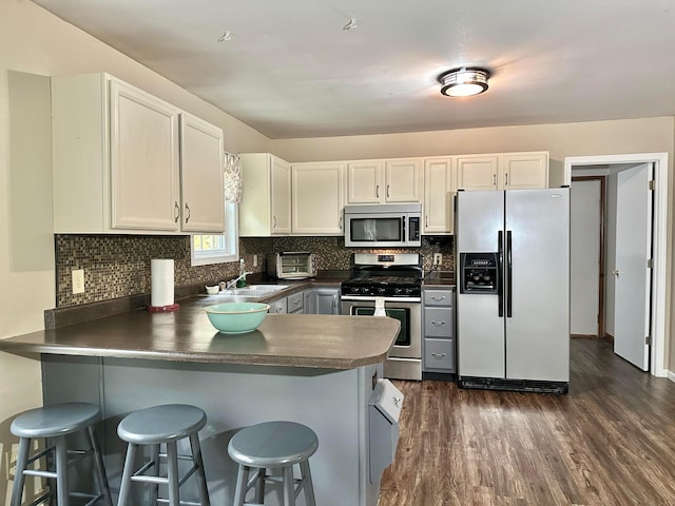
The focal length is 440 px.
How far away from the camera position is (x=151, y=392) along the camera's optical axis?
2.02 meters

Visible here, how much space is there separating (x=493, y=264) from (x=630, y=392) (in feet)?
5.20

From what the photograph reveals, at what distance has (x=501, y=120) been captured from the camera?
13.8 feet

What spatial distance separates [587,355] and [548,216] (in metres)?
2.15

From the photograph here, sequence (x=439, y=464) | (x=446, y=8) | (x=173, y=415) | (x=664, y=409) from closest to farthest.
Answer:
(x=173, y=415) → (x=446, y=8) → (x=439, y=464) → (x=664, y=409)

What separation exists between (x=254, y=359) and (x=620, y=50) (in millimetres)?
2652

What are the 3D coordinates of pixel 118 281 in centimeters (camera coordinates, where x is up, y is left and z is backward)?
(-17, 129, -260)

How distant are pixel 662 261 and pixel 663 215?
436 mm

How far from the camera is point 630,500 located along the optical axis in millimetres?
2252

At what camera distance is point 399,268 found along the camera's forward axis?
4.71m

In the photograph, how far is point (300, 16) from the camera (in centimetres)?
215

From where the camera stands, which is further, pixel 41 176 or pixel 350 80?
pixel 350 80

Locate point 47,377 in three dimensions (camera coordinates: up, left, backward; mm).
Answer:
(-584, 1353, -2062)

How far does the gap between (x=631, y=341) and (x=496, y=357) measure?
6.04ft

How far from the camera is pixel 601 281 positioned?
18.6 ft

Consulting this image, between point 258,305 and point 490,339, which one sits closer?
point 258,305

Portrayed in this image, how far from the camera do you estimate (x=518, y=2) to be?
2020 mm

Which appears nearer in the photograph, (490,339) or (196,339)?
(196,339)

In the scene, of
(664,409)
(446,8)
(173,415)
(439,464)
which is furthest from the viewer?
(664,409)

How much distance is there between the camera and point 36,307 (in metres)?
2.05

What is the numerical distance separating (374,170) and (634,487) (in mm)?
3202

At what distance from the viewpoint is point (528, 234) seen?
12.3ft

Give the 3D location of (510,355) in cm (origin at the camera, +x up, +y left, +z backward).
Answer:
(-89, -150, -380)
